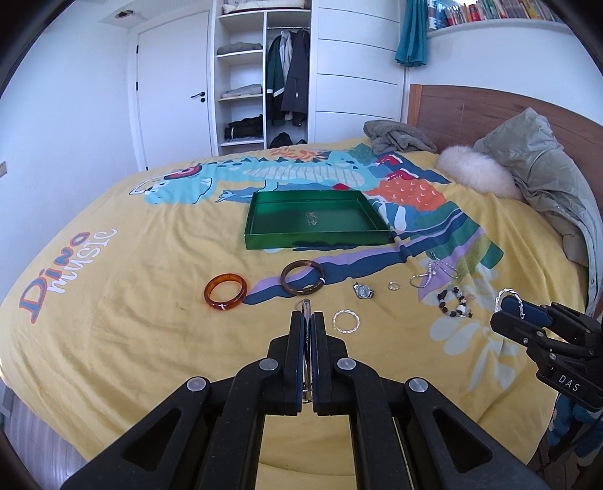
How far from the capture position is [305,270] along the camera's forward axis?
0.411 meters

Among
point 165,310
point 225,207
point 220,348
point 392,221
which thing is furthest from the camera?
point 225,207

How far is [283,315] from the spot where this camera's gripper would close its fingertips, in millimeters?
219

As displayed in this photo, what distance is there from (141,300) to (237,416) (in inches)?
15.66

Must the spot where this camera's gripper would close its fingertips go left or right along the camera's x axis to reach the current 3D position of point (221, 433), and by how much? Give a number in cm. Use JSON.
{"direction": "left", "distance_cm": 2.0}

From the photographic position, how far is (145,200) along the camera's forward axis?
26.54 inches

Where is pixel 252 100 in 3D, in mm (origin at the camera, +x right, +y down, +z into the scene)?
(-496, -1430, 1738)

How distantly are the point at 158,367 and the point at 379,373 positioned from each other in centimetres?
29.6

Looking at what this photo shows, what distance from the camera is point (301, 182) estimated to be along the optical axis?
732 millimetres

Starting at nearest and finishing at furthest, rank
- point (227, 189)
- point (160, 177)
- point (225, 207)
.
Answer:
point (225, 207) → point (227, 189) → point (160, 177)

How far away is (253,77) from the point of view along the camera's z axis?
1635 millimetres

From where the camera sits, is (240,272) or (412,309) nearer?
(412,309)

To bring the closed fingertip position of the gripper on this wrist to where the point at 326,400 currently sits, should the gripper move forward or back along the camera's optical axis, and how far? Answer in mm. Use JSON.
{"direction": "back", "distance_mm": 71}

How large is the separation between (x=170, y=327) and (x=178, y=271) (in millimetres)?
132

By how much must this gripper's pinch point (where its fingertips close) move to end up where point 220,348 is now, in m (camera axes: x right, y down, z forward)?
(-0.119, 0.091, 0.158)

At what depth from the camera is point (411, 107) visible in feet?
4.078

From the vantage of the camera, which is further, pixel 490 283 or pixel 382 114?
pixel 382 114

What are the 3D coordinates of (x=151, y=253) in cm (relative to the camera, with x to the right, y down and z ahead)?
(-35.0, -0.8, 44.0)

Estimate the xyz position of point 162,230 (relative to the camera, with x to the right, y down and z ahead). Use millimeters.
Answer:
(-365, -66, 507)

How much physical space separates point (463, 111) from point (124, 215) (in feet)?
5.023

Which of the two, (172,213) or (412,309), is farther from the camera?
(172,213)

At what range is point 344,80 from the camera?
1.315m

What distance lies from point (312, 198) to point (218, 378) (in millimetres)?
510

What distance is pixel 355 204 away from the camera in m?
0.630

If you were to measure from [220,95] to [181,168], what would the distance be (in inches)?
36.61

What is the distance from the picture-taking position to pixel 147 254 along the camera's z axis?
43.5 cm

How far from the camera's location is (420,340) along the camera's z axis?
0.291 meters
